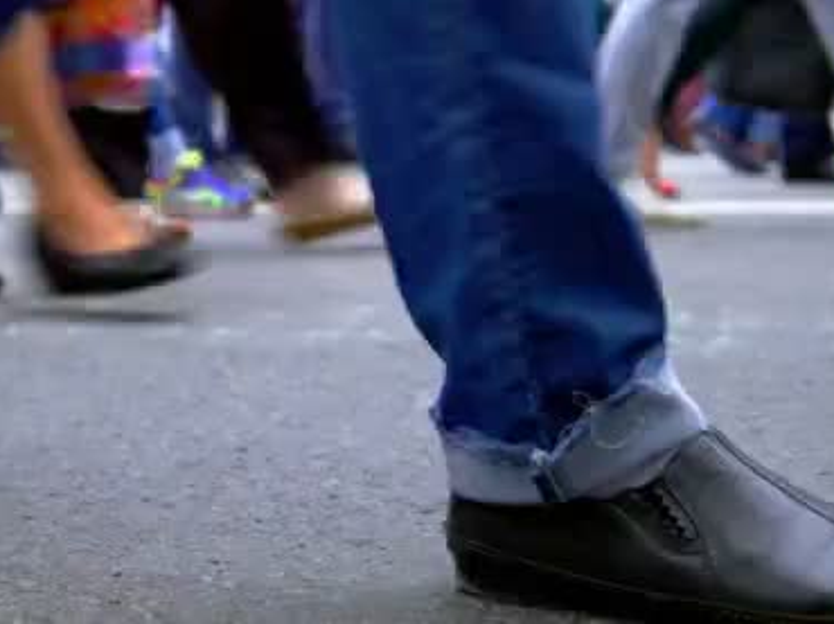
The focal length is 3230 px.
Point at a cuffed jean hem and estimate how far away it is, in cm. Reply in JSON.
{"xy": [582, 449], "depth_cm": 220.1}
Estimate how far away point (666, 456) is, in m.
2.20
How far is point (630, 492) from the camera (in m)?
2.21
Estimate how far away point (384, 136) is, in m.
2.21
